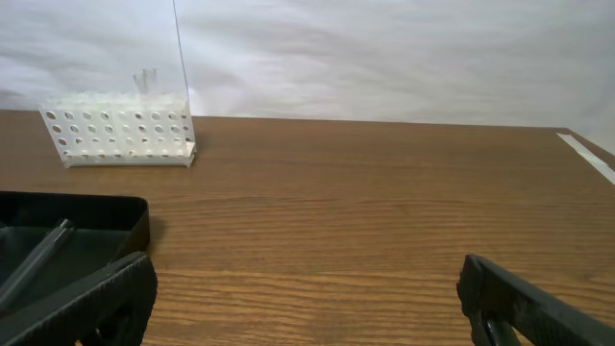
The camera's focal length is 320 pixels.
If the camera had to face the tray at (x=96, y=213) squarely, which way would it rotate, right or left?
Left
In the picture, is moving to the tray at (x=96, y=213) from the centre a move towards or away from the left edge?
Towards
